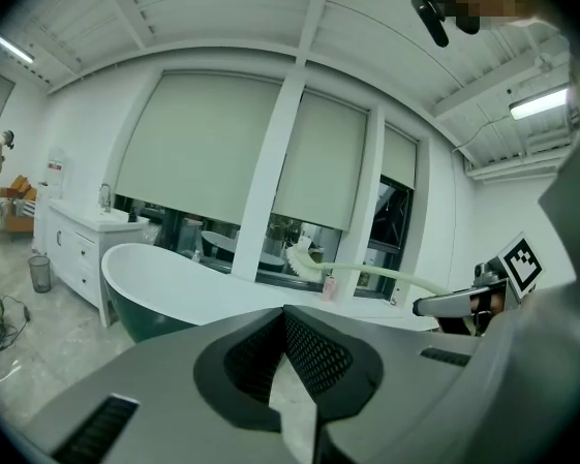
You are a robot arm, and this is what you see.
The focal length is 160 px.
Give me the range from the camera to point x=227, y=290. 111.9cm
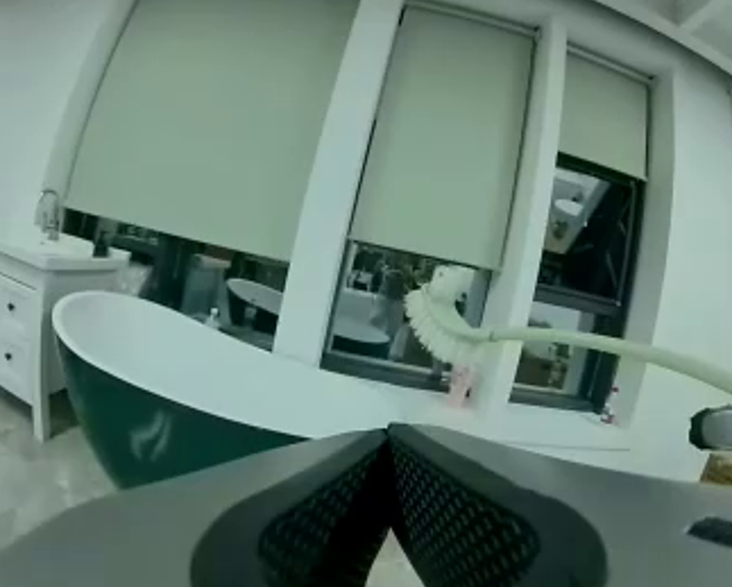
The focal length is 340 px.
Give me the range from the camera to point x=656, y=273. 146.0cm
